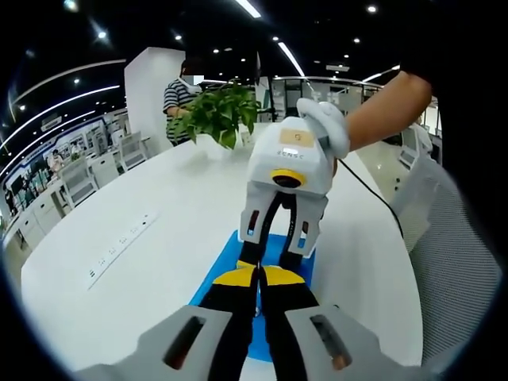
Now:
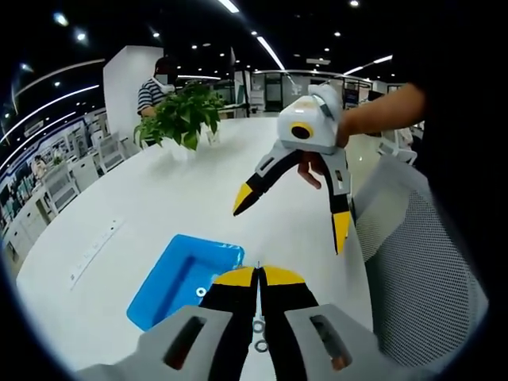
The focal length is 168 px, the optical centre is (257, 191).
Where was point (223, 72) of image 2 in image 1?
[244, 78]
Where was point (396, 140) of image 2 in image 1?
[417, 148]
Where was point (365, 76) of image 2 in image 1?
[383, 83]
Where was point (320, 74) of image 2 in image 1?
[339, 81]
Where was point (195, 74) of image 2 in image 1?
[215, 78]
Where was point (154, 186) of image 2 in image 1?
[189, 183]
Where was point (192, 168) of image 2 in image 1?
[228, 167]
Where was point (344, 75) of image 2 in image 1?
[362, 82]
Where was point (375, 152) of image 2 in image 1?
[396, 160]
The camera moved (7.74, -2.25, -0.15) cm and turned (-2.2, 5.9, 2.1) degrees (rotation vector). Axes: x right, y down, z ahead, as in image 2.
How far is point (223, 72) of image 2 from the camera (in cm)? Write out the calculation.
Same point in image 1: (244, 78)
Lens distortion: too large to triangulate
Estimated depth ≈ 457.9 cm
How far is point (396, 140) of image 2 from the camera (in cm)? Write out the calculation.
Same point in image 1: (417, 148)
Lens distortion: too large to triangulate
Estimated depth ≈ 134.6 cm
